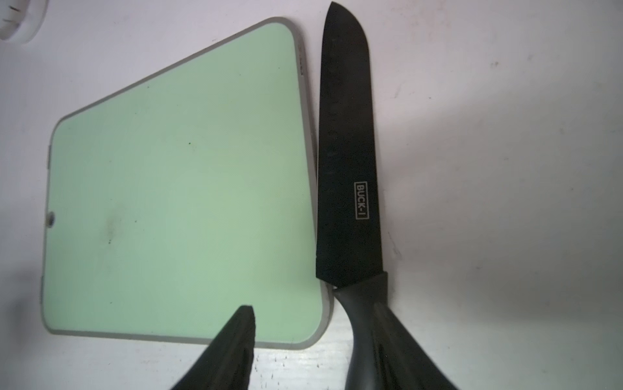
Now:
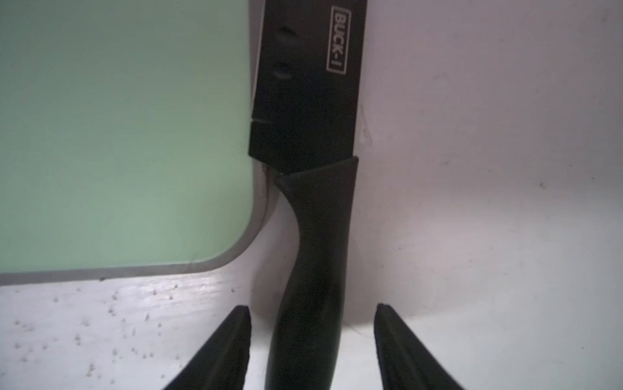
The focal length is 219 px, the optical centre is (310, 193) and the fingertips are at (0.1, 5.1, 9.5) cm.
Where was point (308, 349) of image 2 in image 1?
out of view
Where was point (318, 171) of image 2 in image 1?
[357, 286]
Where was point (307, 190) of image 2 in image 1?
[354, 297]
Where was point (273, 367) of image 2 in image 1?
out of view
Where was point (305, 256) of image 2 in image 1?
[357, 341]
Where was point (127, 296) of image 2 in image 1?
[262, 359]
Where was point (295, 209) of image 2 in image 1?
[347, 311]
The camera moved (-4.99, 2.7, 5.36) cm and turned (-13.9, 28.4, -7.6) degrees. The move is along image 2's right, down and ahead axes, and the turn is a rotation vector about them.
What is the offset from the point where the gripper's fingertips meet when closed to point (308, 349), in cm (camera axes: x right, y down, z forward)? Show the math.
In image 1: out of view, so can't triangulate
Estimated depth ~ 9.3 cm
Right of the camera ~ -0.1 cm
Down from the camera ~ 6.2 cm
From the fingertips = (right, down, depth) - fingertips = (-0.1, 6.2, 9.3) - (0.1, 5.1, 9.5) = (-0.2, 1.1, -0.2) cm
Between the fingers? yes
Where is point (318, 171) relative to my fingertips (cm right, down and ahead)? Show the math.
In image 1: (357, 286)
Lens distortion: small
Corrected for the turn = (357, 286) rotated by (13.9, -28.4, 7.6) degrees = (237, 227)
Disparity in x = 237 - 318 = -81 px
Pixels from centre = 237 - 310 = -73 px
Depth = (focal length * move right - pixels from centre * move ahead) / disparity = (219 * (-4.99) - (-73) * 5.36) / (-81) = (-1092.81 - (-391.28)) / (-81) = -701.53 / (-81) = 8.7 cm
Right of the camera = (x - centre x) * depth / focal length = (318 - 310) * 8.7 / 219 = 0.3 cm
Down from the camera = (y - centre y) * depth / focal length = (171 - 193) * 8.7 / 219 = -0.9 cm
From the fingertips = (right, down, depth) - fingertips = (0.3, -0.9, 8.7) - (0.1, 5.1, 9.5) = (0.2, -6.0, -0.8) cm
Between the fingers? no
